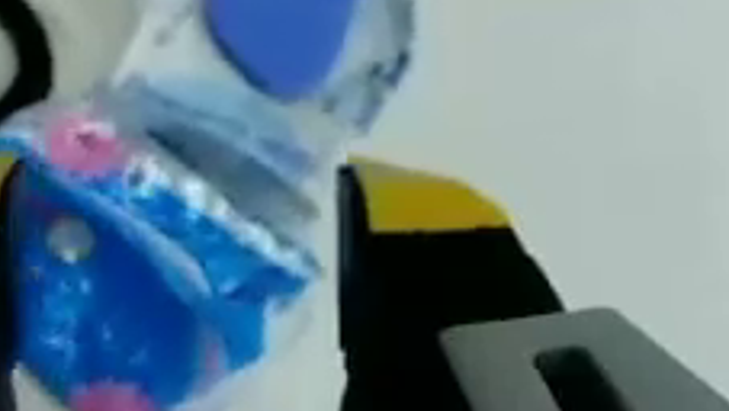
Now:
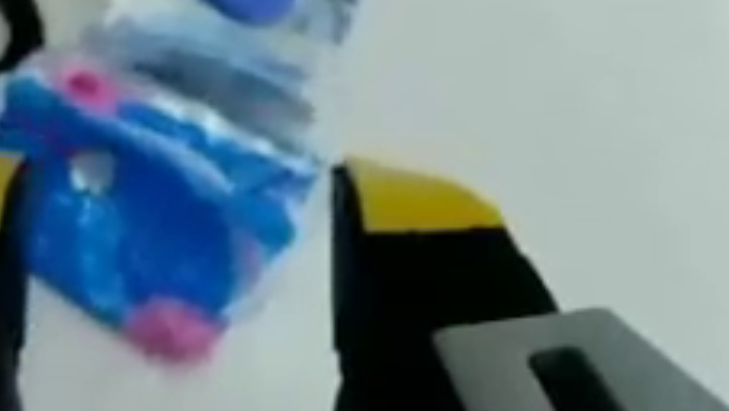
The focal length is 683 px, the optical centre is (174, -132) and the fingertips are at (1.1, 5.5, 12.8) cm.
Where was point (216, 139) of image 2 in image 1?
[208, 224]
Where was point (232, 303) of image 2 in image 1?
[189, 401]
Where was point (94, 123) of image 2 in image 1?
[77, 196]
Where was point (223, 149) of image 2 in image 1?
[211, 237]
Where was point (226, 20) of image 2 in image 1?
[250, 90]
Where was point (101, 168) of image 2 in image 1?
[80, 237]
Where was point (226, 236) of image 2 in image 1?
[195, 332]
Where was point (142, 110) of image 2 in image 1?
[135, 184]
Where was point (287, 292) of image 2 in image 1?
[253, 396]
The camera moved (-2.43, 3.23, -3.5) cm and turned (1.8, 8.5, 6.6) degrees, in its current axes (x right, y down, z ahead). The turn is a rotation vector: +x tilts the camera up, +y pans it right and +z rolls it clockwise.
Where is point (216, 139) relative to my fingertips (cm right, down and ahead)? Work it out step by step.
Match in image 1: (208, 224)
Lens distortion: too large to triangulate
Depth ≈ 27.5 cm
Right of the camera ≈ 1.8 cm
Down from the camera ≈ 11.6 cm
From the fingertips = (right, down, depth) - fingertips = (1.8, 11.6, 27.5) - (1.1, 5.5, 12.8) = (0.7, 6.1, 14.7) cm
Between the fingers? no
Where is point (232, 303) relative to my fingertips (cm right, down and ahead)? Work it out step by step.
Match in image 1: (189, 401)
Lens distortion: too large to triangulate
Depth ≈ 21.0 cm
Right of the camera ≈ 2.1 cm
Down from the camera ≈ 15.8 cm
From the fingertips = (right, down, depth) - fingertips = (2.1, 15.8, 21.0) - (1.1, 5.5, 12.8) = (1.0, 10.3, 8.2) cm
Between the fingers? no
